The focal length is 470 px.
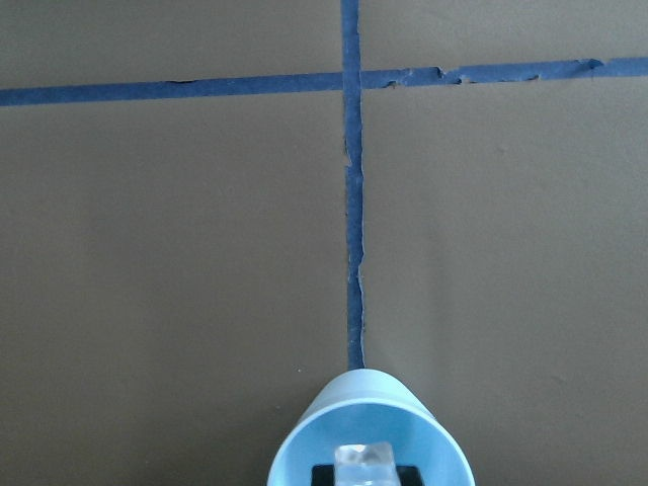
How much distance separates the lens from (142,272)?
0.266m

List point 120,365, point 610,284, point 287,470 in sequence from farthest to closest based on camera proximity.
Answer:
point 120,365
point 610,284
point 287,470

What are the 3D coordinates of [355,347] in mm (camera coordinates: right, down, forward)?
(17, 58, 256)

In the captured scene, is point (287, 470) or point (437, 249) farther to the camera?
point (437, 249)

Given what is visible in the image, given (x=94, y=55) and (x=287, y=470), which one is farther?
(x=94, y=55)

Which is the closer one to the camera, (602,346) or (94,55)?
(602,346)

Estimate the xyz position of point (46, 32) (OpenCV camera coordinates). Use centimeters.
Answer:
(-16.2, -12.1, 27.1)

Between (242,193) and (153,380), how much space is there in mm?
117

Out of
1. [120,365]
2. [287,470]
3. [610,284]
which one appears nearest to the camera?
[287,470]

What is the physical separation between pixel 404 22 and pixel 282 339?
186mm

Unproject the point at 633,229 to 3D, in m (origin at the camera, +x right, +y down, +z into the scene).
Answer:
(0.161, -0.006, 0.245)

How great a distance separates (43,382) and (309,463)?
16.4cm

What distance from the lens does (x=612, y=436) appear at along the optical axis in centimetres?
24.5

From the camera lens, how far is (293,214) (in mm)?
259

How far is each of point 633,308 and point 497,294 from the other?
0.070 metres

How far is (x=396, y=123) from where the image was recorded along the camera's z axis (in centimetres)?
25.5

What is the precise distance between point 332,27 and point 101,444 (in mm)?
268

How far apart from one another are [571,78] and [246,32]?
178mm

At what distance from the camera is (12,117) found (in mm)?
272

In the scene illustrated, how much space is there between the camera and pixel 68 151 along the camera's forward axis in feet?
0.884

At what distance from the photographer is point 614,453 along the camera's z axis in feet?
0.802

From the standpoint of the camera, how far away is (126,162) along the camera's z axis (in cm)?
26.7

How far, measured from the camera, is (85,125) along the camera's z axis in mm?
269
